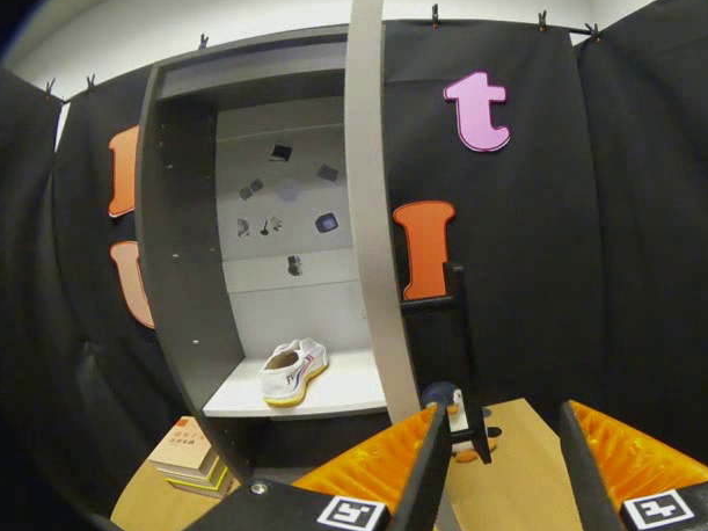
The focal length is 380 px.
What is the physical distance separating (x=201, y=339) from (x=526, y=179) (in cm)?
97.1

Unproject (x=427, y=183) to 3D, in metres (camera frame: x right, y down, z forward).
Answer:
(0.197, -0.262, 1.031)

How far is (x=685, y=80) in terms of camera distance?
0.593 m

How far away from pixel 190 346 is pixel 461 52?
114.9cm

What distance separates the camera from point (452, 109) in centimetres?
100.6

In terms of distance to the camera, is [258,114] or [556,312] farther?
[556,312]

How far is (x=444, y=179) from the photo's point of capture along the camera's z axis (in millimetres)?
1025

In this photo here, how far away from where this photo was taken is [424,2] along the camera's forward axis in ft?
3.696

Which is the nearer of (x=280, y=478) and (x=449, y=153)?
(x=280, y=478)

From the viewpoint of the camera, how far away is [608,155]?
0.928m

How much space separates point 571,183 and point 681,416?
93.1 centimetres

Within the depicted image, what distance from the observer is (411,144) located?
102.4 cm

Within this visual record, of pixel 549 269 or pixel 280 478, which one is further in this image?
pixel 549 269

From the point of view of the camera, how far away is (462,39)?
0.984 metres

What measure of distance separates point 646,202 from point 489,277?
0.539 meters

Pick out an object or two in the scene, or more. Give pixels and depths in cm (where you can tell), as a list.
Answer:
- white shoe (293, 370): 64.3 cm
- black stand (459, 340)
- shoe cabinet (179, 247): 64.6 cm

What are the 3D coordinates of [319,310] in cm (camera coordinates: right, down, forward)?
(-8.4, 11.4, 86.9)

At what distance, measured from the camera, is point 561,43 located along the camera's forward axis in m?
0.923
